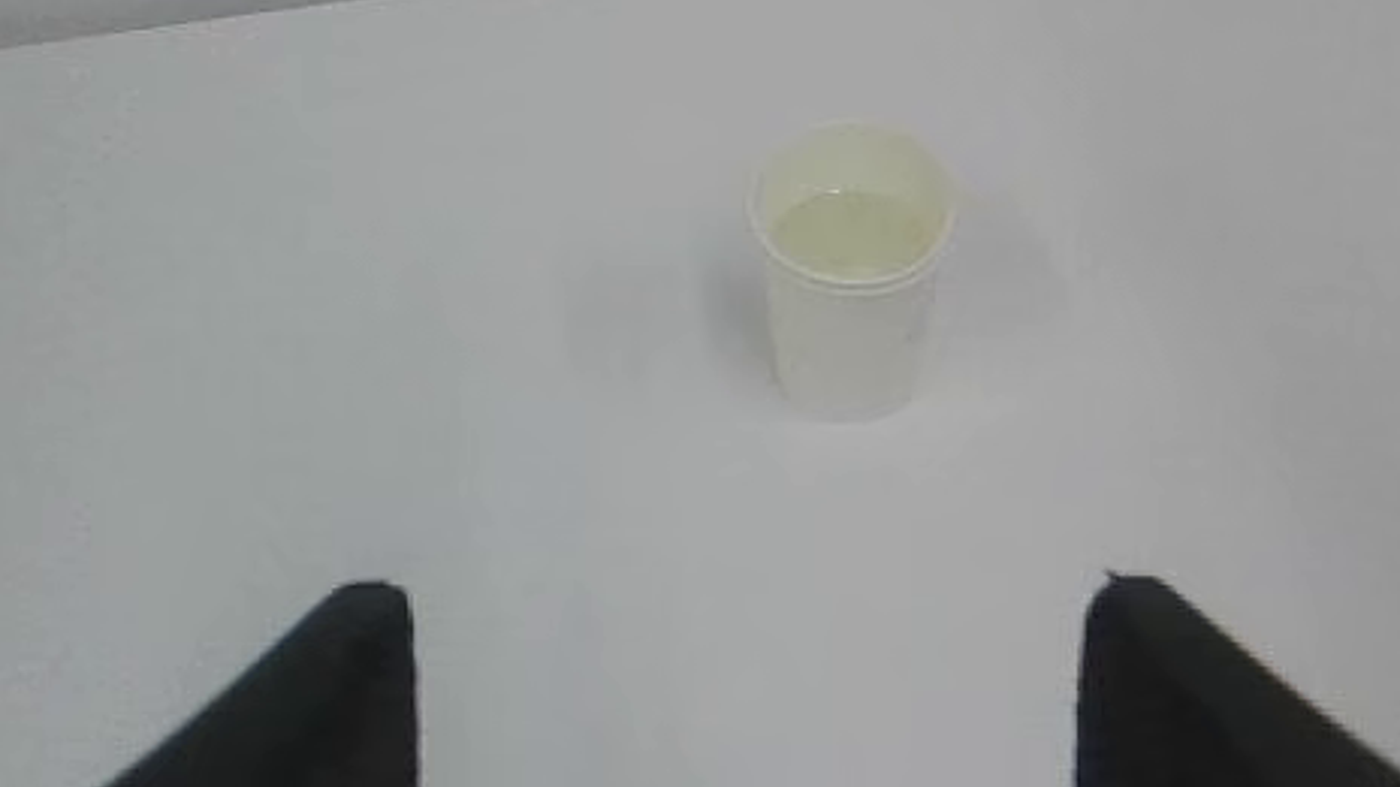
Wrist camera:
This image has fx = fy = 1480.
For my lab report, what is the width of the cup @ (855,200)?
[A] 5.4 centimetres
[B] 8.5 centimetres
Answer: A
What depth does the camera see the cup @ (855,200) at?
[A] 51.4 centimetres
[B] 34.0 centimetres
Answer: A
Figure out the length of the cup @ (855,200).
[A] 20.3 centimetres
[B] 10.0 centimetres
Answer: B
